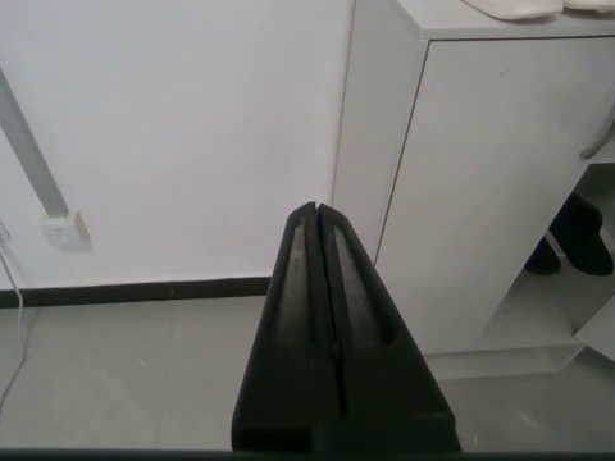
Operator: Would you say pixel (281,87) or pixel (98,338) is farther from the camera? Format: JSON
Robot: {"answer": "pixel (98,338)"}
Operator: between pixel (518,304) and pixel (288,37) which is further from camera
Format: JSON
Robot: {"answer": "pixel (518,304)"}
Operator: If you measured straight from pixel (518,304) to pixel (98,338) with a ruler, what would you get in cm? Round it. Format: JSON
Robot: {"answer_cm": 92}
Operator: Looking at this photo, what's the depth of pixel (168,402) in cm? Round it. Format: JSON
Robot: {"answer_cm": 84}
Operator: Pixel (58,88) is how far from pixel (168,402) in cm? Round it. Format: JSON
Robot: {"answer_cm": 62}
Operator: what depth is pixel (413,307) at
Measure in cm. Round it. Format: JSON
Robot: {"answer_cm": 67}
